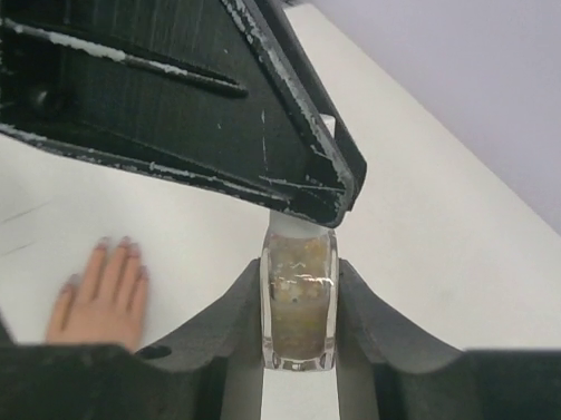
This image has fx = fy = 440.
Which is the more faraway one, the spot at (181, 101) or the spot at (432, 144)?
the spot at (432, 144)

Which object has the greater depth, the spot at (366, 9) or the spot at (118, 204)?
the spot at (366, 9)

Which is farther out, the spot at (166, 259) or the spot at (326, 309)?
the spot at (166, 259)

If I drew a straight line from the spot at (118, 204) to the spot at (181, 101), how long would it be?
roughly 18.9 inches

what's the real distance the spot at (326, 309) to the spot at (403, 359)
roughly 1.7 inches

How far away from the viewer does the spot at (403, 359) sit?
roughly 2.7 inches

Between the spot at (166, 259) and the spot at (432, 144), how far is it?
roughly 18.8 inches

